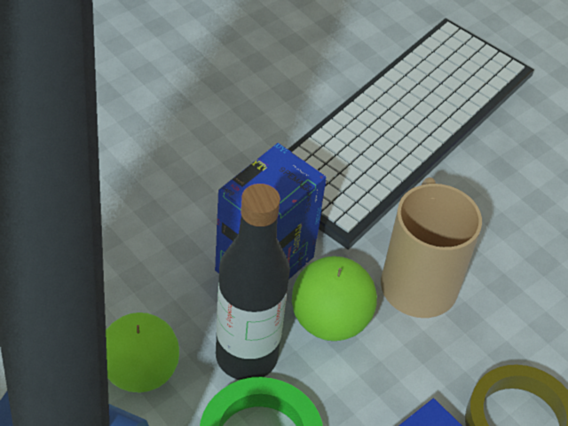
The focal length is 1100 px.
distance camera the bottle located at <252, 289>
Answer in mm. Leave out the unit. 915
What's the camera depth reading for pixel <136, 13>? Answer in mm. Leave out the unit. 1334
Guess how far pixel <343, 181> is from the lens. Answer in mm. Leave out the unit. 1167
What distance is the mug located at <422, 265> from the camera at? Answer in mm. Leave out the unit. 1022
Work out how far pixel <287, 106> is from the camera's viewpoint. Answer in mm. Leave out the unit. 1254
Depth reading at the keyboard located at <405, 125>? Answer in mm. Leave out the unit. 1225
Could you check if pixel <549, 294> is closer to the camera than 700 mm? Nope
